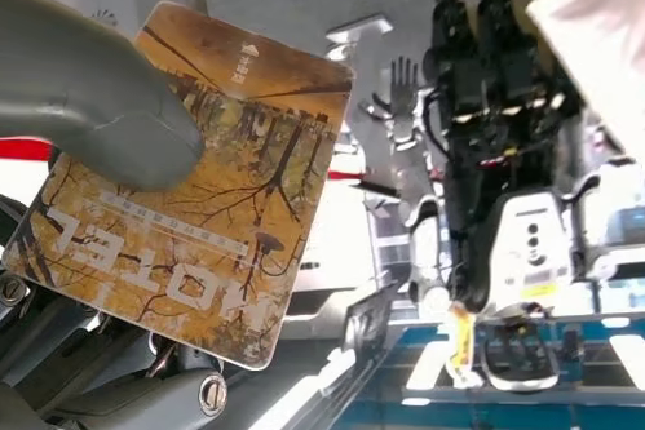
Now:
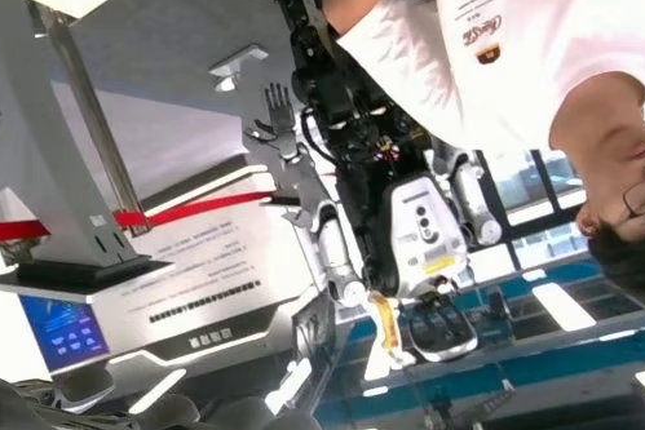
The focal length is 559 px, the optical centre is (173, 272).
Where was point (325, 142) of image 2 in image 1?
[443, 133]
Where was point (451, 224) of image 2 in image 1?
[563, 249]
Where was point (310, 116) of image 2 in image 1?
[435, 102]
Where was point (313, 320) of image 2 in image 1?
[367, 315]
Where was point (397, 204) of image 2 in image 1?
[508, 216]
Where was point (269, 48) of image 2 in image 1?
[396, 21]
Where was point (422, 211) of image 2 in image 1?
[533, 229]
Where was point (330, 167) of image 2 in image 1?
[442, 161]
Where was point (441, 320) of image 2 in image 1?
[521, 348]
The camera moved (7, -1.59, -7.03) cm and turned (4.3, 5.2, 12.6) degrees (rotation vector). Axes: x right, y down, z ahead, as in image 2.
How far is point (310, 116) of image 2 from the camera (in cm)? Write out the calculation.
Match in image 1: (435, 102)
Lens distortion: small
With the camera's turn undone = (435, 102) rotated by (-4.3, -5.2, -12.6) degrees = (335, 107)
Parallax in x = 335 - 310 = 25 px
Pixels from centre = 335 - 173 = 162 px
Depth = (focal length * move right - pixels from centre * move ahead) / parallax = (559 * 7 - 162 * (-7.03)) / 25 = (3913 - (-1138.86)) / 25 = 5051.86 / 25 = 202.1 cm
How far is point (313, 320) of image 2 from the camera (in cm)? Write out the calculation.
Match in image 1: (367, 315)
Lens distortion: small
With the camera's turn undone = (367, 315) rotated by (-4.3, -5.2, -12.6) degrees = (322, 318)
Parallax in x = 322 - 313 = 9 px, too small to triangulate
Estimated depth ≈ 523.3 cm
